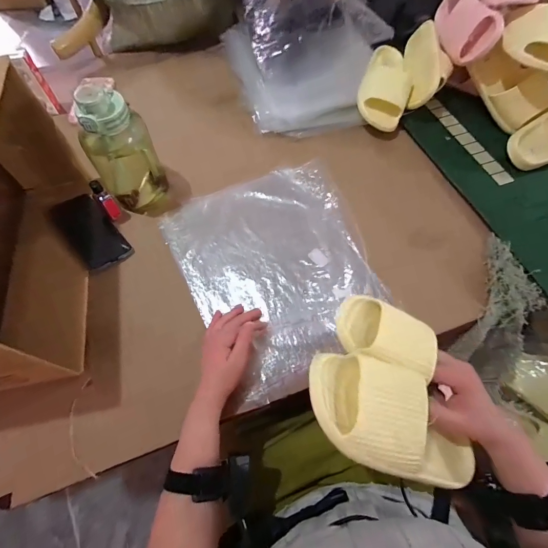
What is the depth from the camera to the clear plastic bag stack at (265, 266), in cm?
59.1
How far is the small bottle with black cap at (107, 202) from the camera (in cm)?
60.0
